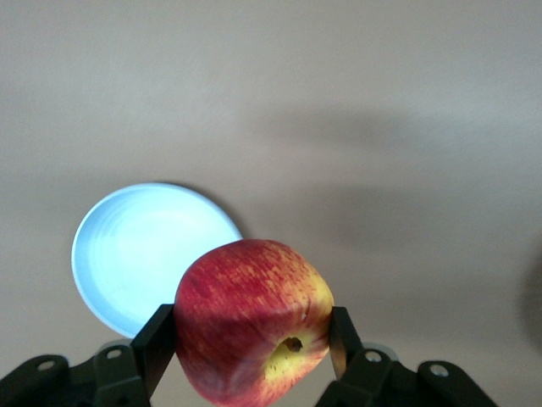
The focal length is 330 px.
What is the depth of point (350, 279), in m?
0.41
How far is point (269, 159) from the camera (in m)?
0.37
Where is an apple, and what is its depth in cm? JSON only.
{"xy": [251, 320], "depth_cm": 12.7}
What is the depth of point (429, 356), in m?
0.43
